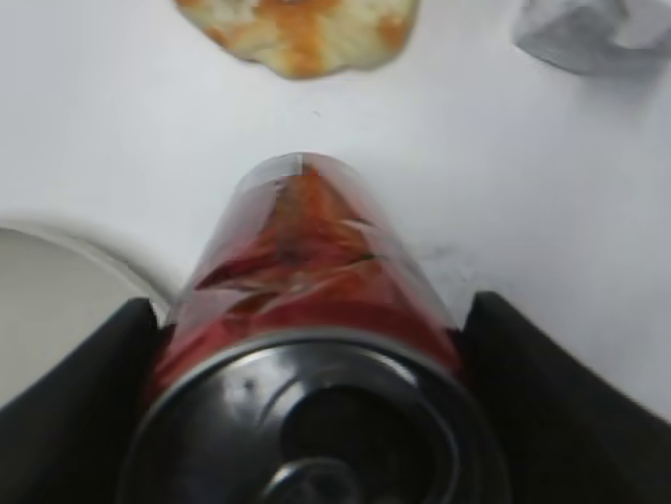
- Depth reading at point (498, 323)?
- 4.2 inches
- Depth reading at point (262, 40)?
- 10.2 inches
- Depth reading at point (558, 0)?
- 8.6 inches
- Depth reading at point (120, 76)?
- 10.9 inches
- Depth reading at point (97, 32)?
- 10.7 inches
